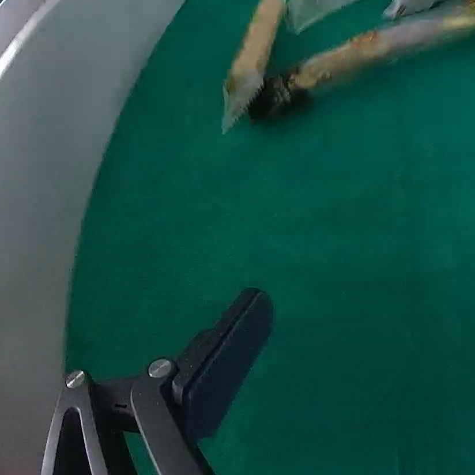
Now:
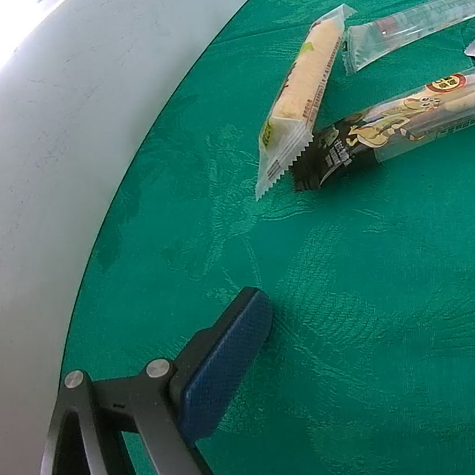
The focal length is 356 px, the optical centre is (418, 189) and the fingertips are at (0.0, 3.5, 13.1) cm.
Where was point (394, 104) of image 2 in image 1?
[323, 55]
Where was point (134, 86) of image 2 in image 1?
[114, 60]
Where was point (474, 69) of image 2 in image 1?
[388, 25]
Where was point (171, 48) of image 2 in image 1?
[144, 22]
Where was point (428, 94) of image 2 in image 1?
[349, 46]
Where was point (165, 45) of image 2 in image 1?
[139, 21]
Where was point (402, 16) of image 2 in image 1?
out of view
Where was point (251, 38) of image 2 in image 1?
[209, 8]
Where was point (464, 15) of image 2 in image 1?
out of view
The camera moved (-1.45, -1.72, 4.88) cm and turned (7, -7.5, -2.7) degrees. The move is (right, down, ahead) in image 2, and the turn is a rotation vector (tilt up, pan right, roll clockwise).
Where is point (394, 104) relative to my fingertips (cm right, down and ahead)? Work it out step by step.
Same point in image 1: (323, 55)
Lens distortion: too large to triangulate
Depth ≈ 14.5 cm
Right of the camera = (x − centre x) × depth ÷ focal length = (394 − 418) × 14.5 ÷ 356 = -1.0 cm
Down from the camera = (y − centre y) × depth ÷ focal length = (104 − 189) × 14.5 ÷ 356 = -3.5 cm
From the fingertips = (right, down, depth) − fingertips = (-1.0, -3.5, 14.5) − (0.0, 3.5, 13.1) = (-1.0, -7.0, 1.4) cm
Between the fingers? no
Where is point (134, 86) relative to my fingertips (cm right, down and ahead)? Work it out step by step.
Same point in image 1: (114, 60)
Lens distortion: too large to triangulate
Depth ≈ 14.6 cm
Right of the camera ≈ -16.0 cm
Down from the camera ≈ -5.8 cm
From the fingertips = (right, down, depth) − fingertips = (-16.0, -5.8, 14.6) − (0.0, 3.5, 13.1) = (-16.0, -9.3, 1.5) cm
Between the fingers? no
